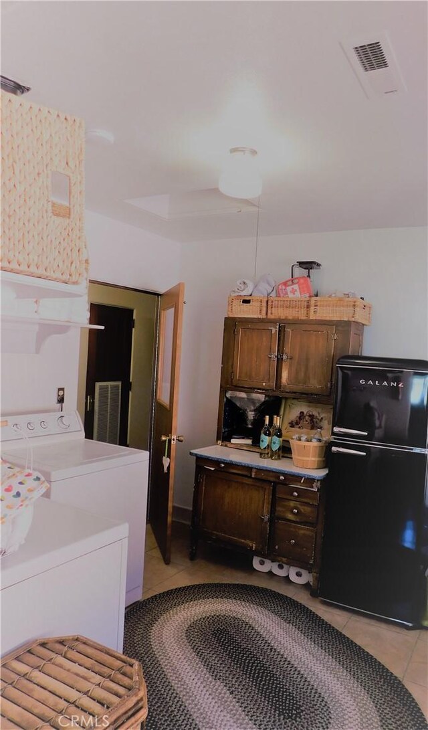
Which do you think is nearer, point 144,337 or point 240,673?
point 240,673

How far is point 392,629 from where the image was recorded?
2967 millimetres

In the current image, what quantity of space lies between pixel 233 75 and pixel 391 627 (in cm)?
299

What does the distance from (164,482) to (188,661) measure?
1334mm

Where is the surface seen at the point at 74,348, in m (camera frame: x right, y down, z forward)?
(-0.98, -0.11, 3.57)

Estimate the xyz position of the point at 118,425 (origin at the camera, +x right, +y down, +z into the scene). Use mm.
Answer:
(-816, 515, 4355)

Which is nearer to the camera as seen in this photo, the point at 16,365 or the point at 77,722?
the point at 77,722

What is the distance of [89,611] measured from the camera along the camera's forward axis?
1521 mm

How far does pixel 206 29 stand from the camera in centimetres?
149

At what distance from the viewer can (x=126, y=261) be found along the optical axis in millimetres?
3971

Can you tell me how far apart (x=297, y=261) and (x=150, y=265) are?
1228 mm

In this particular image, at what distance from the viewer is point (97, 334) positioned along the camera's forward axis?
13.5 ft

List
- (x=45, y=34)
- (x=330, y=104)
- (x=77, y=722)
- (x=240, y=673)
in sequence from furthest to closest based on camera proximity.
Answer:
1. (x=240, y=673)
2. (x=330, y=104)
3. (x=45, y=34)
4. (x=77, y=722)

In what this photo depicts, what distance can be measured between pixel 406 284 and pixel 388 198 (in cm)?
81

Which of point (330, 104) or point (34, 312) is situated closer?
point (330, 104)

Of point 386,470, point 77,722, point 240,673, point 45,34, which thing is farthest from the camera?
point 386,470

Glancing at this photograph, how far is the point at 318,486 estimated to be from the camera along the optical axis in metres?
3.23

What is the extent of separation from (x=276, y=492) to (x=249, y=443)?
2.08 ft

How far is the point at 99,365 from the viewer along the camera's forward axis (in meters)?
4.15

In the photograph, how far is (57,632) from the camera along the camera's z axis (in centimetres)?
141

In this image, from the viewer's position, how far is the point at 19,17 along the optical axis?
4.87 ft

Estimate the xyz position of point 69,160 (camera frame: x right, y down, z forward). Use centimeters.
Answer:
(-33, -47, 117)

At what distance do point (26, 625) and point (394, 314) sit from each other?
308 cm
